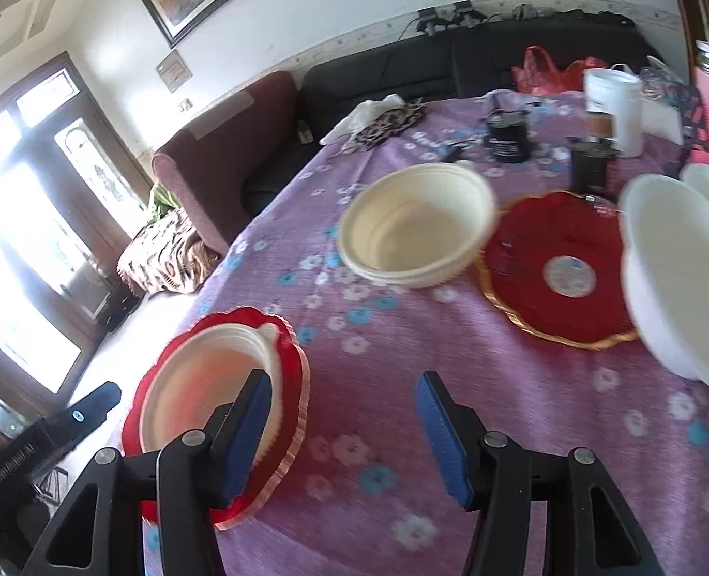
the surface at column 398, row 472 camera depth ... 17.8 cm
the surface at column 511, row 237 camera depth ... 25.2 cm
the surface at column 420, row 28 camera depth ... 111.3 cm
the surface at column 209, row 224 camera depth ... 132.5 cm
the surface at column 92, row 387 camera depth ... 182.9 cm
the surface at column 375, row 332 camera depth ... 26.3 cm
